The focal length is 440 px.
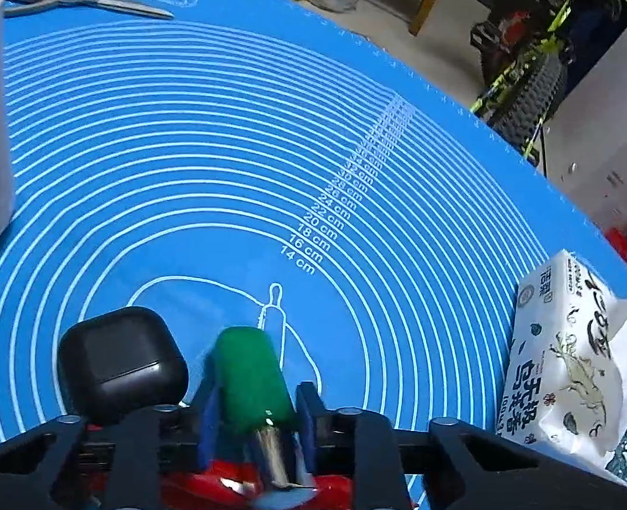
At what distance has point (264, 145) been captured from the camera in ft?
0.878

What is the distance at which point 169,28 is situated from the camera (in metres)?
0.305

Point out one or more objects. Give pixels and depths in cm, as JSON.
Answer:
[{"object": "black case", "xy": [122, 358], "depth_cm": 14.8}]

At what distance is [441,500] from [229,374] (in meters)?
0.084

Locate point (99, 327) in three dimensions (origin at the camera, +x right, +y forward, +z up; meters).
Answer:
(-0.082, 0.152, -0.027)

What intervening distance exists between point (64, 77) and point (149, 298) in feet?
0.570

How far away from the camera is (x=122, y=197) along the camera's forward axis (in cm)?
21.0

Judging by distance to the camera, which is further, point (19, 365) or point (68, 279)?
point (68, 279)

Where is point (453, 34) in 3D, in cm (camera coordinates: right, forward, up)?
(69.3, 183.8, 106.1)

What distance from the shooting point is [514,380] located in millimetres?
229

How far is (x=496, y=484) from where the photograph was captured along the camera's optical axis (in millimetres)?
62

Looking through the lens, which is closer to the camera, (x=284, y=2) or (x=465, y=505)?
(x=465, y=505)

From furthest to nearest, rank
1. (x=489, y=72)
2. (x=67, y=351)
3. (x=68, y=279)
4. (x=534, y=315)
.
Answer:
(x=489, y=72) → (x=534, y=315) → (x=68, y=279) → (x=67, y=351)

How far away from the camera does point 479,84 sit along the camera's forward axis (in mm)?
1604

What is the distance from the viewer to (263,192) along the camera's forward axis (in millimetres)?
246

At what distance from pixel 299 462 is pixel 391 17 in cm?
190.4

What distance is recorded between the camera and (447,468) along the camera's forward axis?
2.90 inches

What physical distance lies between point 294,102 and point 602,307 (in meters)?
0.251
